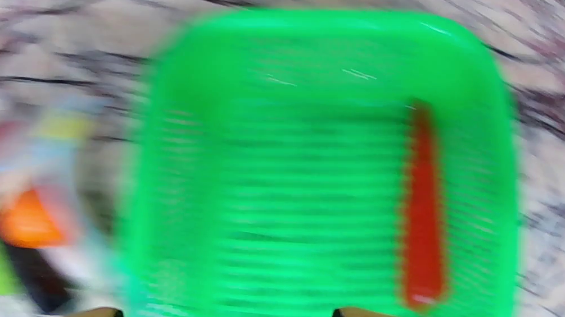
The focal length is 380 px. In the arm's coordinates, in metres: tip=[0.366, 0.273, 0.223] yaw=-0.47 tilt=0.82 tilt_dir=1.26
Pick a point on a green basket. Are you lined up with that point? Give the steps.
Green basket: at (264, 204)
Spot straight below the gripper: (280, 258)
Gap right in the image ≈ -0.013 m
Gap up in the image ≈ 0.047 m
Image right, in the arm's axes = (cos(yaw), sin(yaw)) = (cos(-0.47), sin(-0.47)) = (0.892, -0.453)
Image up, in the arm's axes = (-sin(yaw), cos(yaw)) = (0.453, 0.892)
Move = gap right · image right + gap up · image up = -0.013 · (0.892, -0.453) + 0.047 · (0.453, 0.892) = (0.010, 0.048) m
New position = tip + move = (0.366, 0.273) + (0.010, 0.048) = (0.376, 0.321) m
Length of the move = √(0.010² + 0.048²) = 0.049 m
Lined up (within 0.02 m)? 0.049 ≥ 0.02, so no
